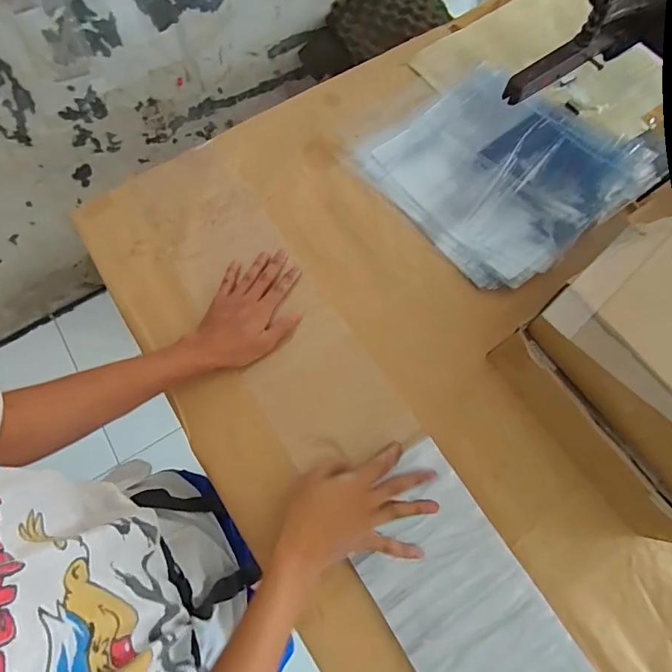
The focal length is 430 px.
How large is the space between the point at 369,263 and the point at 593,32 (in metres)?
0.414

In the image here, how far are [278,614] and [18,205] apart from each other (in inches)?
46.75

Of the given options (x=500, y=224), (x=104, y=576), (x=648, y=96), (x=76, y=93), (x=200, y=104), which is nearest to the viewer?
(x=104, y=576)

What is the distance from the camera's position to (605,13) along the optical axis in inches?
20.99

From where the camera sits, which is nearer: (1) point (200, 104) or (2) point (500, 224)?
(2) point (500, 224)

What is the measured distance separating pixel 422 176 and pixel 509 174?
124 millimetres

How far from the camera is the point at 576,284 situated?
14.14 inches

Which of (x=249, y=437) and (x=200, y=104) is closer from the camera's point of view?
(x=249, y=437)

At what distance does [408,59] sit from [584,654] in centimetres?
81.9

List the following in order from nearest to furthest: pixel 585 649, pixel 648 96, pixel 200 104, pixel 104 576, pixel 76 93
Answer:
1. pixel 104 576
2. pixel 585 649
3. pixel 648 96
4. pixel 76 93
5. pixel 200 104

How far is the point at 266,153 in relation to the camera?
1.972 ft

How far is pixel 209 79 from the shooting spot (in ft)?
3.550

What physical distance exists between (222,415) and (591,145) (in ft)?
2.077

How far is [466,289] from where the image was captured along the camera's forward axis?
1.823 ft

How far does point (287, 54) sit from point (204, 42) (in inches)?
9.38

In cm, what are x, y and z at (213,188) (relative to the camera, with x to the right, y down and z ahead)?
(-17.3, -20.9, 60.2)

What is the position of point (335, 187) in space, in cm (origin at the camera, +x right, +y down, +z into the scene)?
(0.0, -21.0, 59.8)

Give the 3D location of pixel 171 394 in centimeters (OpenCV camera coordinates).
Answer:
(-19.4, 6.9, 50.1)

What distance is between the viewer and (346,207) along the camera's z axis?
593 mm

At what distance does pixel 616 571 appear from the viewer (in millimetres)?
455

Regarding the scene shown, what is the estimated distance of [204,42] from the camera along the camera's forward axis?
3.269 ft

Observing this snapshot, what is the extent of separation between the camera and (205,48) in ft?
3.313

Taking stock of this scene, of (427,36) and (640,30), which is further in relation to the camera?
(427,36)
